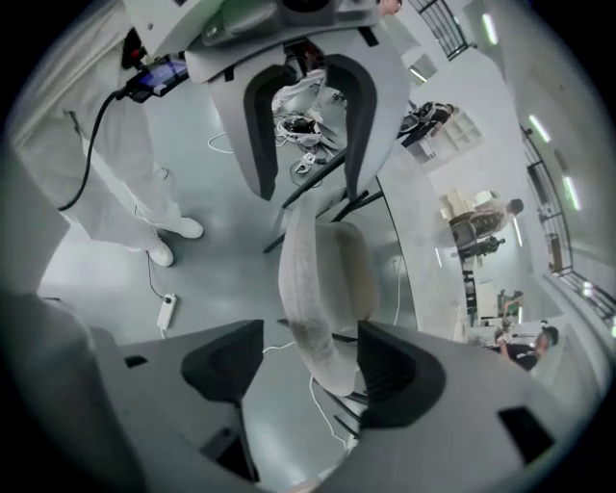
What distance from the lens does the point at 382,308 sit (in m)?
1.293

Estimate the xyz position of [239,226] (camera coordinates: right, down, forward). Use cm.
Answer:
(-44.7, -14.0, 86.2)

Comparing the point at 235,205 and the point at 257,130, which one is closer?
the point at 257,130

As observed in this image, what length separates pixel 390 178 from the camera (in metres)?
0.362

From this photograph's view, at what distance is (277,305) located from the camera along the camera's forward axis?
2.782ft

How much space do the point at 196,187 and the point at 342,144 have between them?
1.716 metres

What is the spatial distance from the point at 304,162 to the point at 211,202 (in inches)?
30.51

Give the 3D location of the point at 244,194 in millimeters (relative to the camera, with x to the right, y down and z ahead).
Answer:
(-451, -375, 928)

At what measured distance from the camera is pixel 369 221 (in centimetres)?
147.1

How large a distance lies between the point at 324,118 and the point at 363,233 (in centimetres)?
177.9

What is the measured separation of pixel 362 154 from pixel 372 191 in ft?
6.082

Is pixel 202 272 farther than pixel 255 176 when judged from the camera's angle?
Yes

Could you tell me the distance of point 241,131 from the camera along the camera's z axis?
6.1cm

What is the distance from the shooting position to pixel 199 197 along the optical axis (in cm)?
78.4

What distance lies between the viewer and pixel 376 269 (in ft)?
4.480

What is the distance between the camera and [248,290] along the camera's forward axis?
79.5cm

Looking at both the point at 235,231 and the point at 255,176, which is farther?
the point at 235,231
